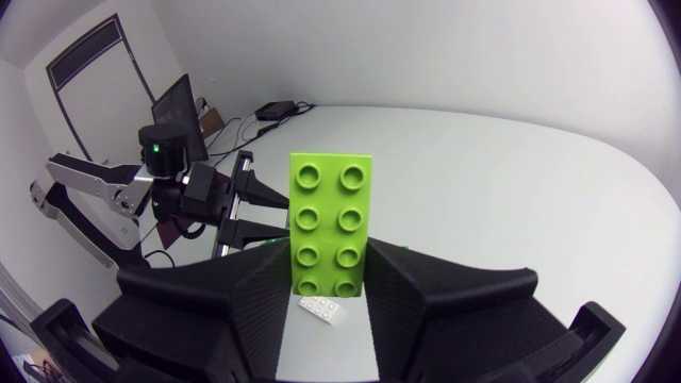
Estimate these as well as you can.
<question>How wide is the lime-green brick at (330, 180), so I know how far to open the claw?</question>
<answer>3.1 cm</answer>
